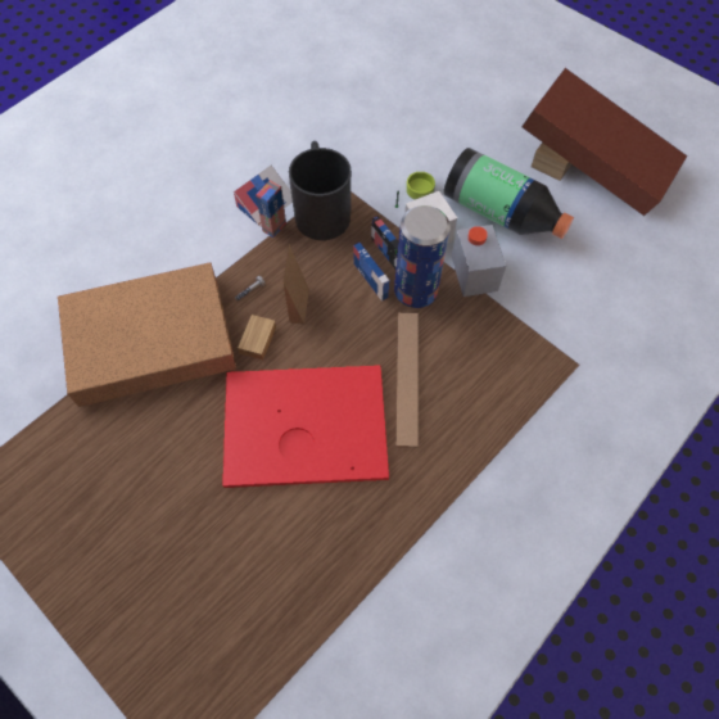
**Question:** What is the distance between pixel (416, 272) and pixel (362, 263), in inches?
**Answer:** 3.7

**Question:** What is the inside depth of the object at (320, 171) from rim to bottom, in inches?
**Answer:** 3.2

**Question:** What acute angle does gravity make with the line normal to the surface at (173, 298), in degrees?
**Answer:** 0

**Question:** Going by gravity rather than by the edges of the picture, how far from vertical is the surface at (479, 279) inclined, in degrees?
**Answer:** 0

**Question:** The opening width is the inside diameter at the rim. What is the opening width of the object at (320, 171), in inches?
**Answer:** 2.7

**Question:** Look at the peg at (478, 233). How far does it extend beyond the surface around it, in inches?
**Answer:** 0.3

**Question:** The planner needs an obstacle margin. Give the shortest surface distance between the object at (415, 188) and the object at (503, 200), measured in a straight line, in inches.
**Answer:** 0.7

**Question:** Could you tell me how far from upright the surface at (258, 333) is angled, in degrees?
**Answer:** 90

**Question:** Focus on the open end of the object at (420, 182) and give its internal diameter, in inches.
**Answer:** 1.3

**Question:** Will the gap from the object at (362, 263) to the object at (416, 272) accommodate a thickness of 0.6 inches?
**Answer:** no

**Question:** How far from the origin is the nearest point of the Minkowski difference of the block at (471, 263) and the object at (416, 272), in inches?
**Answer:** 1.1

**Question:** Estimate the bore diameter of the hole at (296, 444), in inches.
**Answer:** 1.5

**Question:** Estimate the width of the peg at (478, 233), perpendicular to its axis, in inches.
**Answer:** 0.9

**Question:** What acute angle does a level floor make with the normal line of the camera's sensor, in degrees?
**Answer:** 63

